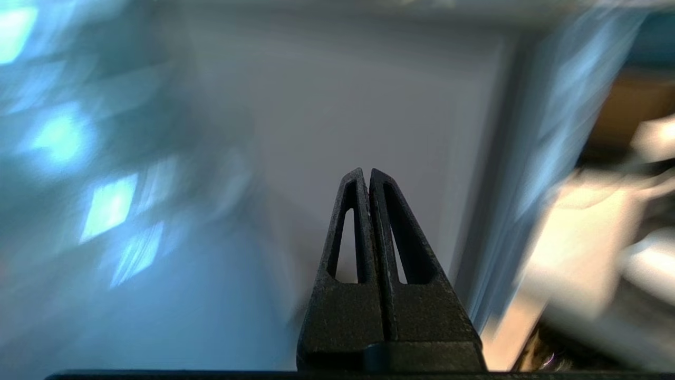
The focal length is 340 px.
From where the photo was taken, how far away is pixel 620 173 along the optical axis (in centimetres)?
54.1

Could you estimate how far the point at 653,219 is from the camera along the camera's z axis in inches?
18.32
